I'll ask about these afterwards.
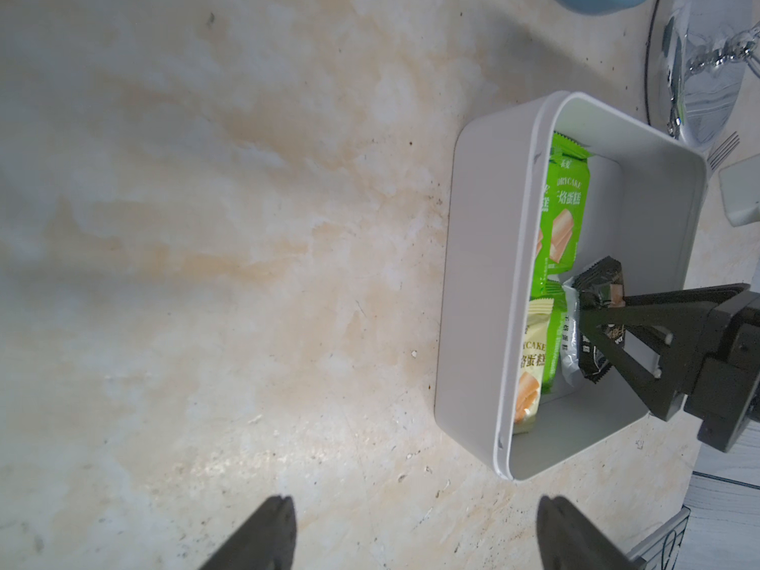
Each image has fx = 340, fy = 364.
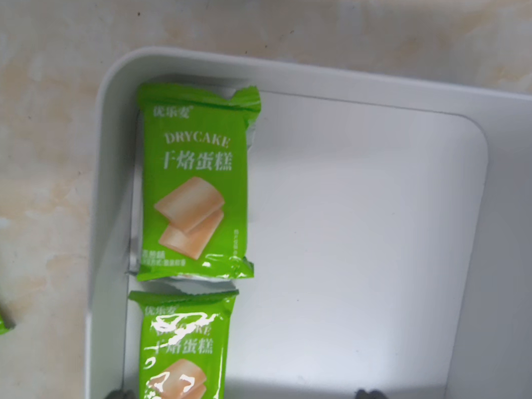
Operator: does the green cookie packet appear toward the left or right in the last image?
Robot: left
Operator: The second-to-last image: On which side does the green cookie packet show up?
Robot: right
